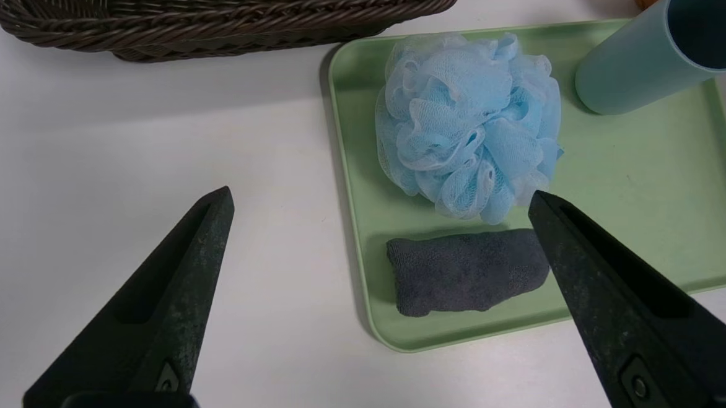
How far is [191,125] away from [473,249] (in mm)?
249

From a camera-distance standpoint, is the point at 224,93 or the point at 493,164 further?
the point at 224,93

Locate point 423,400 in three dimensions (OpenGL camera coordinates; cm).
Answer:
(5.0, -16.1, -32.4)

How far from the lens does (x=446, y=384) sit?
1.080ft

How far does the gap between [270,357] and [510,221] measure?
234 millimetres

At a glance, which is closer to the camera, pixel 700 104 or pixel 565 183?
pixel 565 183

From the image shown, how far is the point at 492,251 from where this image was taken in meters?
0.305

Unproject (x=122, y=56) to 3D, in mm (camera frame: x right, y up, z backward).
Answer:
(-190, 117, -310)

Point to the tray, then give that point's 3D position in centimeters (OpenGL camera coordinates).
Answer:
[635,192], at (25.7, 1.0, -38.3)

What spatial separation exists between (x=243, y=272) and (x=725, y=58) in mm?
397

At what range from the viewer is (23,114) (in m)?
0.309

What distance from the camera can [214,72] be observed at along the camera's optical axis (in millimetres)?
340

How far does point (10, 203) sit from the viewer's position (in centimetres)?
29.8

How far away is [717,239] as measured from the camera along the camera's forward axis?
38.9cm

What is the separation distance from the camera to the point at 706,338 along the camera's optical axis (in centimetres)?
7.1

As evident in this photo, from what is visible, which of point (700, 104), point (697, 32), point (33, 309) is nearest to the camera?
point (33, 309)

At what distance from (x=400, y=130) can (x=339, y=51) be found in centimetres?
11.6

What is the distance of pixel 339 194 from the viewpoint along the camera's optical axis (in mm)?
340
